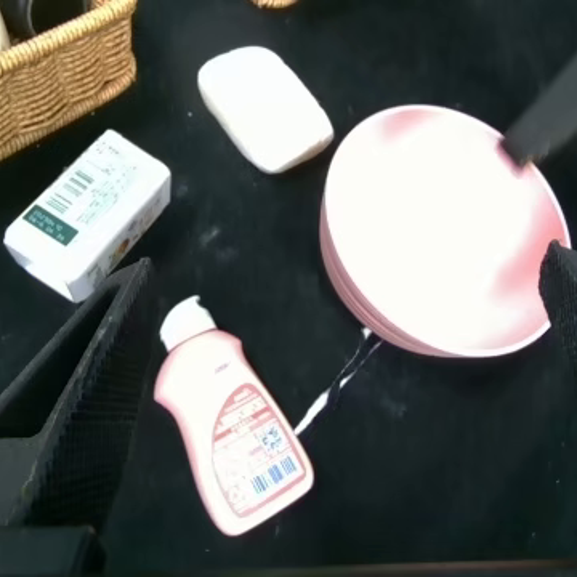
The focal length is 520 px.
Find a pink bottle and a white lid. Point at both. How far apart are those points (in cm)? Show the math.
Pink bottle: at (247, 457), depth ≈ 24.5 cm
White lid: at (186, 321), depth ≈ 26.7 cm
Offset in the image plane ≈ 7.2 cm
Depth offset = 26.7 − 24.5 = 2.2 cm
Total distance = √(offset in the image plane² + depth offset²) = √(7.2² + 2.2²) = 7.5 cm
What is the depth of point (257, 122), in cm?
32.9
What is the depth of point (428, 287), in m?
0.331
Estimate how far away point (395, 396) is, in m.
0.306
